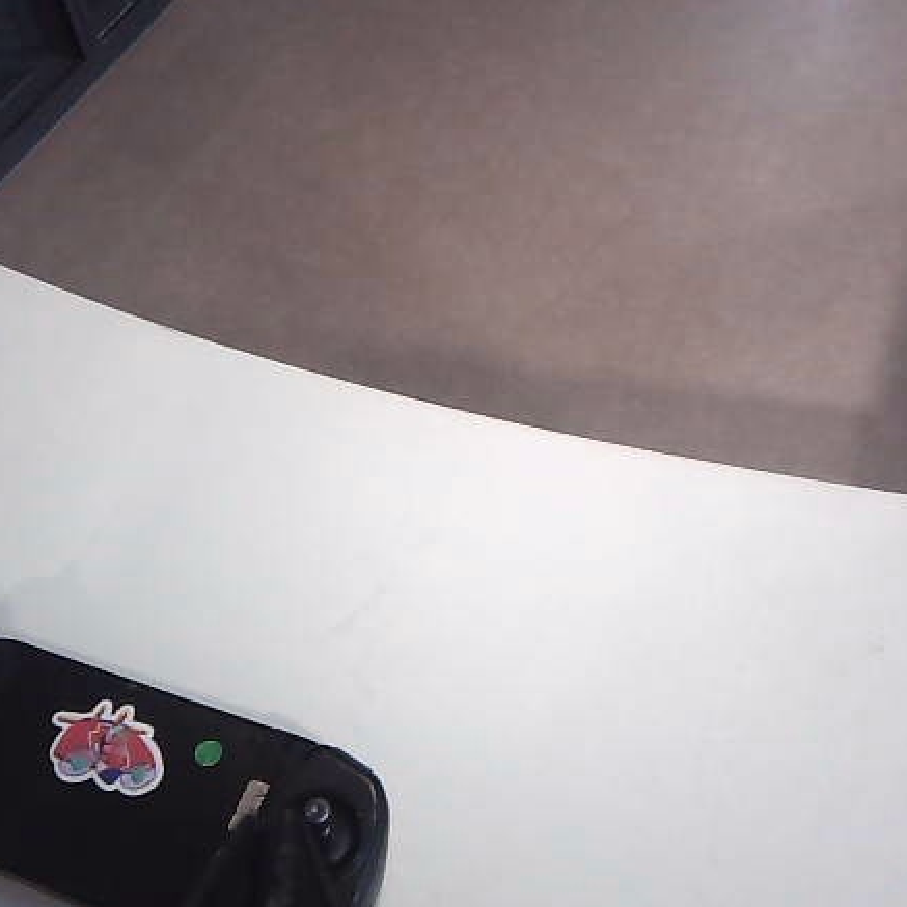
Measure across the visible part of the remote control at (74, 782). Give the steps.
Physical span: about 8.5 cm
Edge pixels: (60, 897), (90, 666)
Apparent span = sqrt((90 - 60)^2 + (897 - 666)^2) = 233 px
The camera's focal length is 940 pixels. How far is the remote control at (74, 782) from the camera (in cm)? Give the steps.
Distance = focal length * physical span / apparent span = 940 * 8.5 / 233 = 34.3 cm
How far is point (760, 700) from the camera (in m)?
0.369
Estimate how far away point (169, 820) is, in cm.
33.6
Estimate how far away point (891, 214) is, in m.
1.505
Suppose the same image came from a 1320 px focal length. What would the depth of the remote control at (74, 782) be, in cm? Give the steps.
Distance = focal length * physical span / apparent span = 1320 * 8.5 / 233 = 48.2 cm
